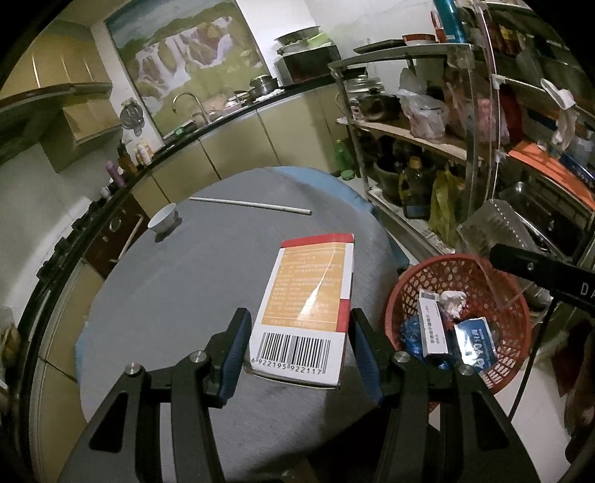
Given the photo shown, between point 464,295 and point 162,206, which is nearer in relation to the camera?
point 464,295

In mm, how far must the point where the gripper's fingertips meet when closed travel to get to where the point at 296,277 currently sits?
25

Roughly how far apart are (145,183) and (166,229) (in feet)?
3.057

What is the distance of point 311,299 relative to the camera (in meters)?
0.108

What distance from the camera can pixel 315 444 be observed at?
18.1 centimetres

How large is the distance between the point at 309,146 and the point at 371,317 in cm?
152.8

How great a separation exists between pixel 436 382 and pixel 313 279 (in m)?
0.076

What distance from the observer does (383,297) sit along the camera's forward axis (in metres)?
0.296

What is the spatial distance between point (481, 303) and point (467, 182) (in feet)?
1.085

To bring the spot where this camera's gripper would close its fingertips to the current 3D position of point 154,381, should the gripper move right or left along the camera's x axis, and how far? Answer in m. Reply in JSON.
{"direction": "left", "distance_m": 0.052}

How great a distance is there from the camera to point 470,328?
25.6 centimetres

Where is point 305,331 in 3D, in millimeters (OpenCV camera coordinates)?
(4, 35, 99)

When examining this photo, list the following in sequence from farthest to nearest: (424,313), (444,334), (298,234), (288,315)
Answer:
(298,234)
(424,313)
(444,334)
(288,315)

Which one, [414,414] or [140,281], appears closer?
[414,414]

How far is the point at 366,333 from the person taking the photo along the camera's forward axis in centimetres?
9.4

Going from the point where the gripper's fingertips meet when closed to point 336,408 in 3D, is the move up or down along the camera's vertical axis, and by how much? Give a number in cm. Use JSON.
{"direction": "down", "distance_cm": 13.0}

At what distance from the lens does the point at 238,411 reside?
0.219 meters

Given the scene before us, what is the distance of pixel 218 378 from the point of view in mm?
68

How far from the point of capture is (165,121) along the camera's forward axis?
1.571 meters

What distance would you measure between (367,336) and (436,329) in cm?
28.0

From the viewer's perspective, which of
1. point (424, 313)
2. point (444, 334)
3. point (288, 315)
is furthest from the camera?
point (424, 313)

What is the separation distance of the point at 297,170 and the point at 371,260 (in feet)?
1.339

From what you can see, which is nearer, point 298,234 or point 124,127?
point 298,234

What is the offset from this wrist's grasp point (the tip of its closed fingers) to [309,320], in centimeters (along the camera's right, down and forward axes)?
(0.6, -0.5, -2.9)

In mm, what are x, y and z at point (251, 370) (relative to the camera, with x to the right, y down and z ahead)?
(-21, 53, 94)

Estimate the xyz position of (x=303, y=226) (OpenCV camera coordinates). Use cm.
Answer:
(1.3, -5.2, 42.2)

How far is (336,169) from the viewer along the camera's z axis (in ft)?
5.554
